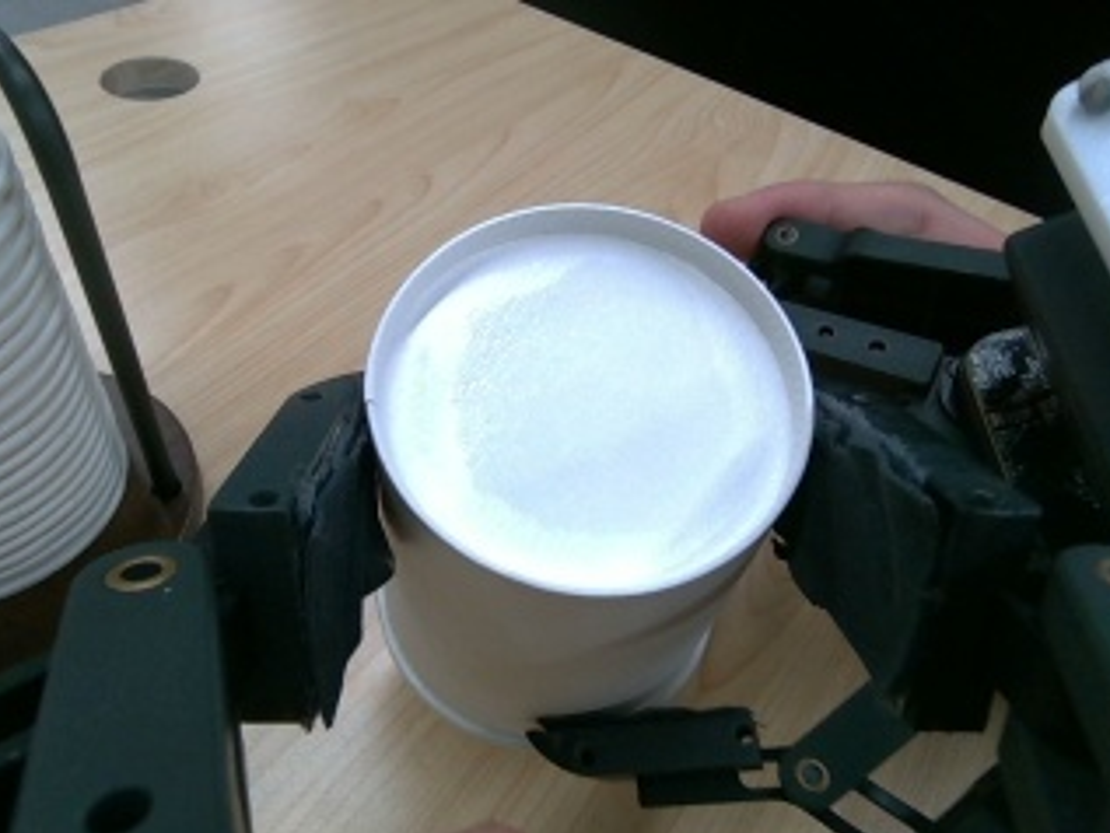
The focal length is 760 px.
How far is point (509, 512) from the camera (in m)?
0.090
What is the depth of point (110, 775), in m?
0.048
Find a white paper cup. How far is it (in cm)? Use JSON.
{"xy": [590, 393], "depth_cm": 9.7}
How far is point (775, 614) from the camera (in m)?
0.224
